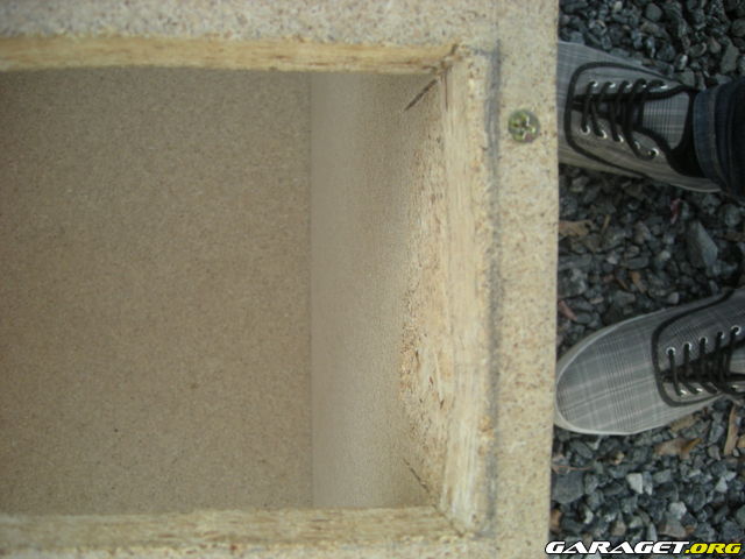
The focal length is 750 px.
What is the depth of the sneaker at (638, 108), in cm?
70.3
